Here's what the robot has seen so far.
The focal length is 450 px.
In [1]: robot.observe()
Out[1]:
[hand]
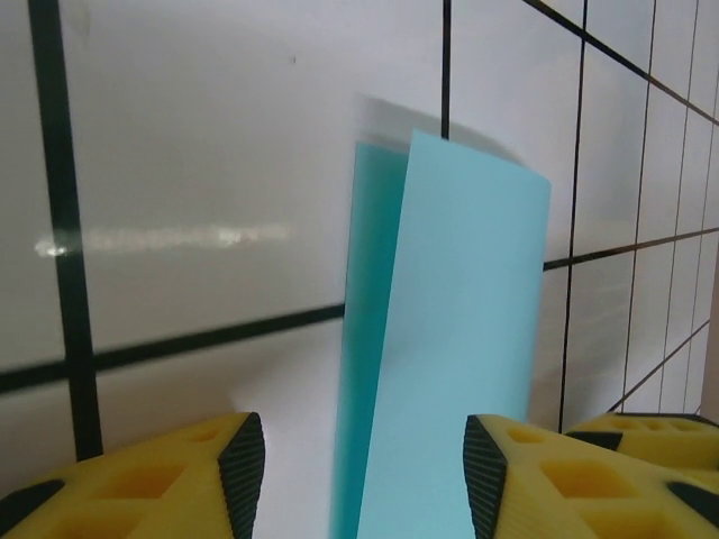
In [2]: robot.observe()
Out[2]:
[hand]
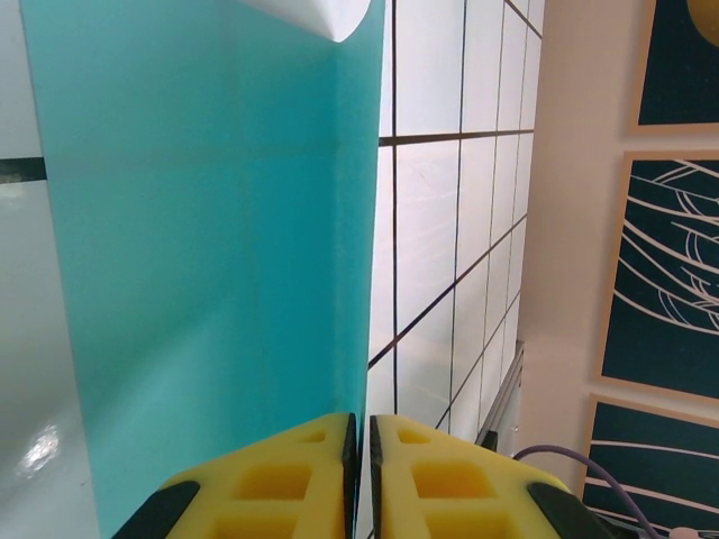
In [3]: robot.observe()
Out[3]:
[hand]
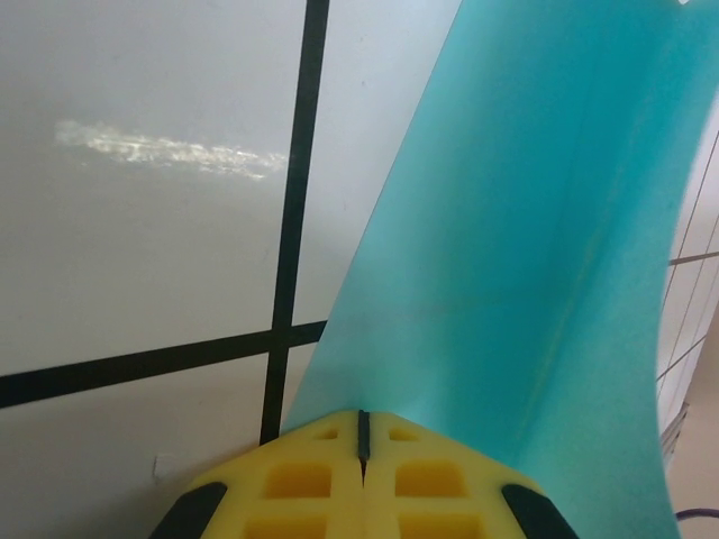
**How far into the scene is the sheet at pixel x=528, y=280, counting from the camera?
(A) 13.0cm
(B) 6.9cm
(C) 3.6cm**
(A)

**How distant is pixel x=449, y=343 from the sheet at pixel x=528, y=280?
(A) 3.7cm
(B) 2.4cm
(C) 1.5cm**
(A)

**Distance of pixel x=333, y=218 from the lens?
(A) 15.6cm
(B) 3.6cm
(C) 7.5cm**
(C)

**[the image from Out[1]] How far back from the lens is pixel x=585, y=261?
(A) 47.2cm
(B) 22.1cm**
(B)

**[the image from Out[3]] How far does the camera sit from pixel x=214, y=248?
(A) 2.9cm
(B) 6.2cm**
(B)

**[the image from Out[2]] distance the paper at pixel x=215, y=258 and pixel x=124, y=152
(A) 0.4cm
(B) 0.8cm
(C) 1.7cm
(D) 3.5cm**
(D)

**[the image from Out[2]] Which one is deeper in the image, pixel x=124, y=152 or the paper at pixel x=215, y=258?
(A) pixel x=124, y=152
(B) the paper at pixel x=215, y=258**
(B)

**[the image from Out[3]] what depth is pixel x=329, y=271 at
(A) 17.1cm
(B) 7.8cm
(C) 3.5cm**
(B)

